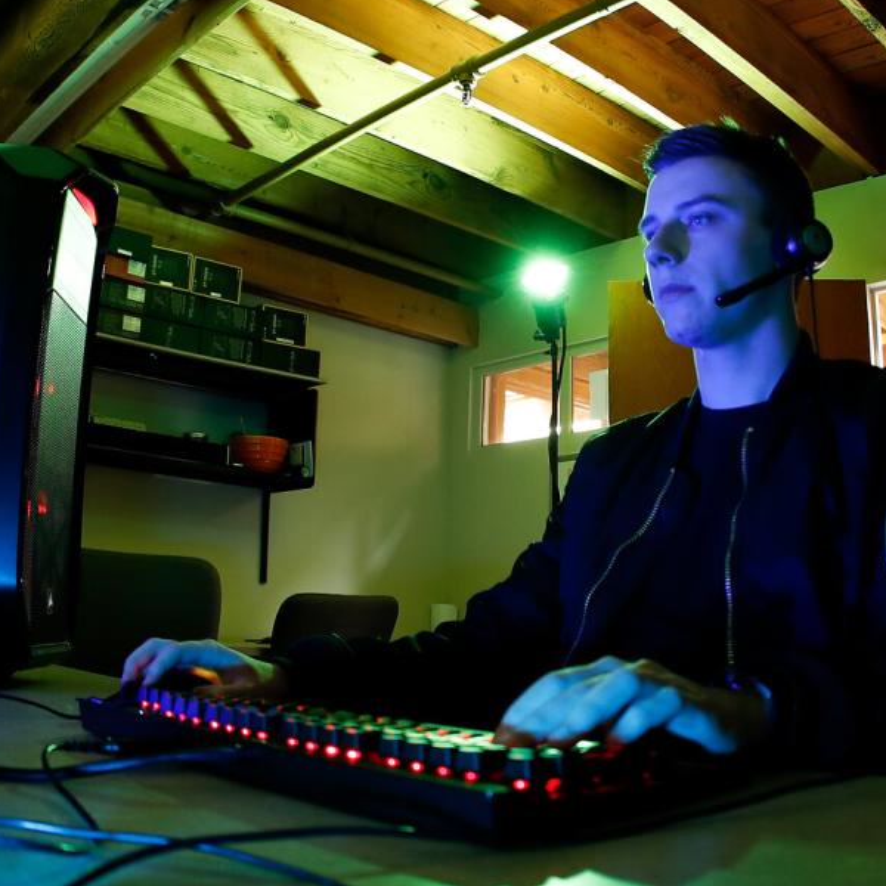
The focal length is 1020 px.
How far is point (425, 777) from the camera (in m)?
0.462
